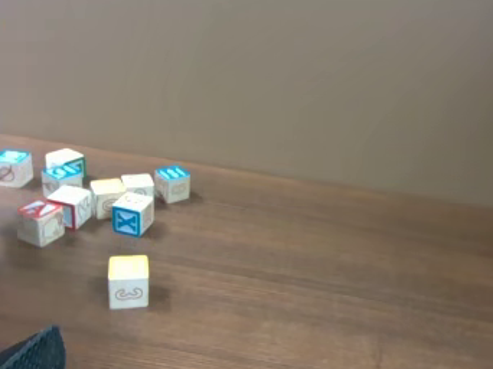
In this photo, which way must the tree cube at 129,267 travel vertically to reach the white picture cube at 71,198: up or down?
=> up
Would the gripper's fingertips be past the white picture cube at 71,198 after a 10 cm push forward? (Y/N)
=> N
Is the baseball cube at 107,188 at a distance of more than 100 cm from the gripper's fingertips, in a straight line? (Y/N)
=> N
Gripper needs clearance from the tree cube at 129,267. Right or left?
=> right
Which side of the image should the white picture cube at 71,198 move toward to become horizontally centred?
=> right
